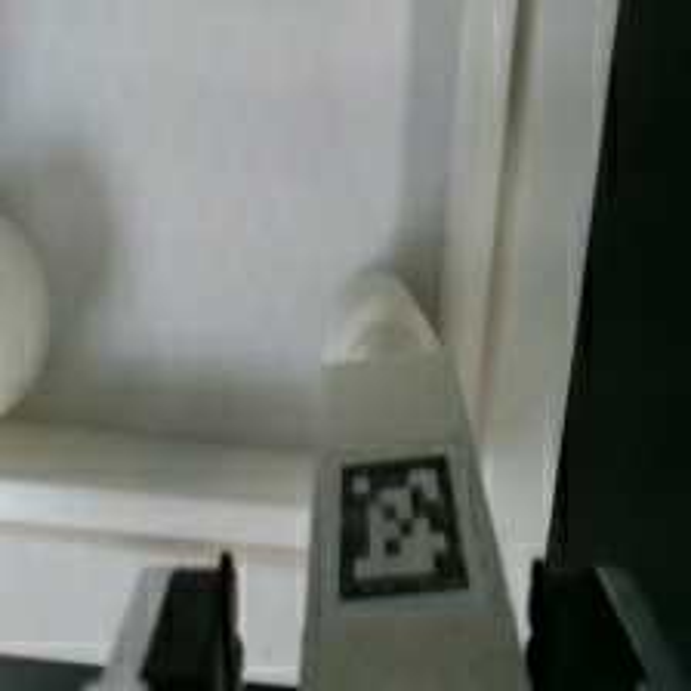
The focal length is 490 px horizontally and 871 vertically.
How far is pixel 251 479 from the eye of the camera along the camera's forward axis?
14.0cm

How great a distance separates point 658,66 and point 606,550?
0.092m

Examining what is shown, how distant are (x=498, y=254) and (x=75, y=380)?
0.125m

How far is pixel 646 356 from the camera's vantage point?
164 mm

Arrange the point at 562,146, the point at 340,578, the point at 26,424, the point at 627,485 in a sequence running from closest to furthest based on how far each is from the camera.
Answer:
the point at 340,578, the point at 562,146, the point at 26,424, the point at 627,485

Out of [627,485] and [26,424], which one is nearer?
[26,424]

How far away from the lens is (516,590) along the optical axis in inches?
5.59

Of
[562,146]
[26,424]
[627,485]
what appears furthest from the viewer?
[627,485]

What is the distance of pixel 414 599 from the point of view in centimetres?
7.4

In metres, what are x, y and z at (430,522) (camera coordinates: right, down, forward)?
(0.014, 0.018, 0.083)

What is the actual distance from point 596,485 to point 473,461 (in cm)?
10.1

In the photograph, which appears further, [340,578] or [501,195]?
[501,195]

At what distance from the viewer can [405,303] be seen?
0.134 meters

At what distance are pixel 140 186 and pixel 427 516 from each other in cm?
10.4

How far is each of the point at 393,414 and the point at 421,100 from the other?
68 mm

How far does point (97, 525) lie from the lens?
0.129 meters

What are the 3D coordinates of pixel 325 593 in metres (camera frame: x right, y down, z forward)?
(-0.004, 0.022, 0.077)

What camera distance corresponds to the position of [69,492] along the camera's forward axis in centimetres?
12.8

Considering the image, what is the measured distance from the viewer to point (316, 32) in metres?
0.141

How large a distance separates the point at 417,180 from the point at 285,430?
60 mm

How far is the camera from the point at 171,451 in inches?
5.77

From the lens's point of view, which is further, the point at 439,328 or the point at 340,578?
the point at 439,328

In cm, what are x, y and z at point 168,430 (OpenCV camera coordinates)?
(-5.7, 1.6, 15.2)
